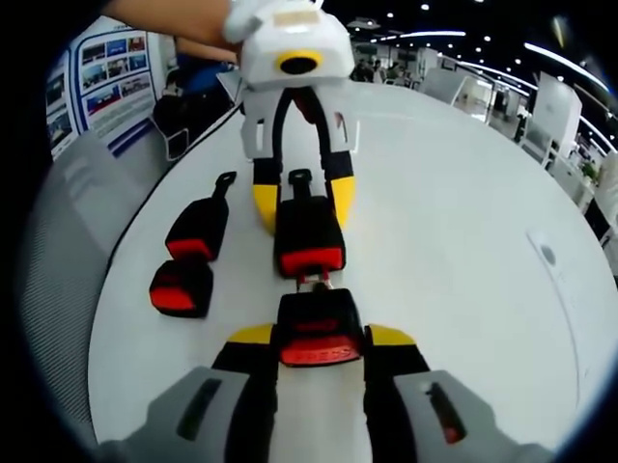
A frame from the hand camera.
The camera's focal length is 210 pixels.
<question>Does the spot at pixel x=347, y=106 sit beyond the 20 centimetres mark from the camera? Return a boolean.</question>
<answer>false</answer>
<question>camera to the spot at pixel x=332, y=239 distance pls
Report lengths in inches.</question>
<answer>5.7 inches</answer>
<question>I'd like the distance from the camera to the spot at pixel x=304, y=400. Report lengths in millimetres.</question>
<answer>98 millimetres</answer>
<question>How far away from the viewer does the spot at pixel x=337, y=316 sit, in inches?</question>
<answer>4.3 inches</answer>
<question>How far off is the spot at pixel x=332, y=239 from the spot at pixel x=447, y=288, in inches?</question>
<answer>4.3 inches</answer>
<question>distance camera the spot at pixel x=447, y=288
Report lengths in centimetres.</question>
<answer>14.4 centimetres</answer>
